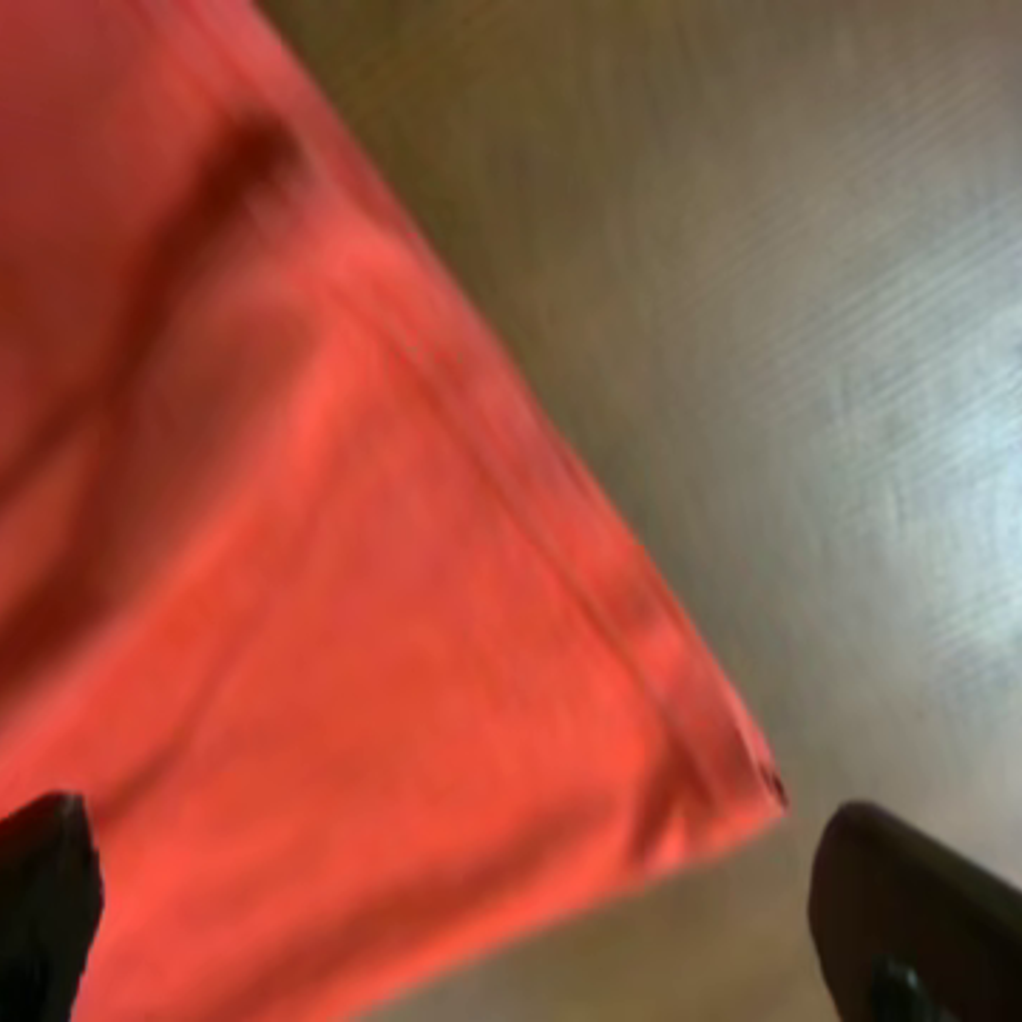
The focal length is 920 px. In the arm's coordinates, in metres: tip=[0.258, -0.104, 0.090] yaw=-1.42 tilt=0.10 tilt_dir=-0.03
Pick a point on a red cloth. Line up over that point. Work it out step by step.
Red cloth: pixel (75, 495)
Going straight down, the gripper lands at: (448, 518)
Offset right in the picture ≈ -0.076 m
Offset up in the picture ≈ 0.005 m
Picture right, in the arm's axes = (cos(yaw), sin(yaw)) = (cos(-1.42), sin(-1.42)) = (0.150, -0.989)
Picture up, in the arm's axes = (-sin(yaw), cos(yaw)) = (0.989, 0.150)
Move = offset right × picture right + offset up × picture up = -0.076 × (0.150, -0.989) + 0.005 × (0.989, 0.150) = (-0.006, 0.076) m
Target = tip + move = (0.258, -0.104) + (-0.006, 0.076) = (0.252, -0.028) m
Distance to move = √((-0.006)² + 0.076²) = 0.076 m
Lined up already (within 0.02 m)? 0.076 ≥ 0.02, so no
